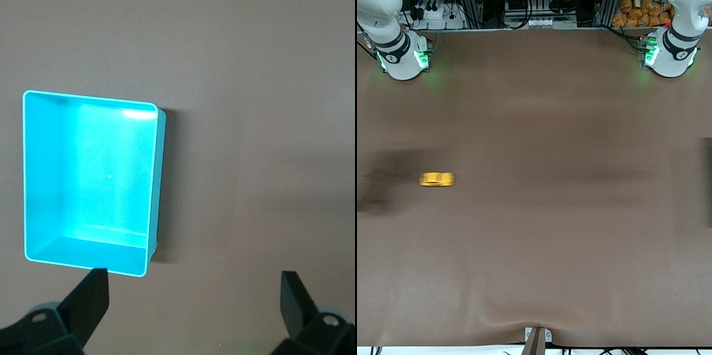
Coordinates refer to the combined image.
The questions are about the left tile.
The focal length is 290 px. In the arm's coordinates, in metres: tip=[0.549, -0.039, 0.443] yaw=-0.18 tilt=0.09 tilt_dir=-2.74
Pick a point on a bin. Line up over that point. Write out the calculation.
Bin: at (152, 181)
Spot straight below the gripper: (224, 176)
Gap right in the picture ≈ -0.124 m
Gap up in the picture ≈ 0.007 m
Picture right, in the arm's axes = (cos(yaw), sin(yaw)) = (cos(-0.18), sin(-0.18)) = (0.984, -0.179)
Picture up, in the arm's axes = (-sin(yaw), cos(yaw)) = (0.179, 0.984)
Move = gap right * picture right + gap up * picture up = -0.124 * (0.984, -0.179) + 0.007 * (0.179, 0.984) = (-0.121, 0.029) m
Goal = tip + move = (0.549, -0.039) + (-0.121, 0.029) = (0.428, -0.010) m
Length of the move = sqrt((-0.121)^2 + 0.029^2) = 0.124 m
Lined up before moving (within 0.02 m)? 0.124 >= 0.02, so no
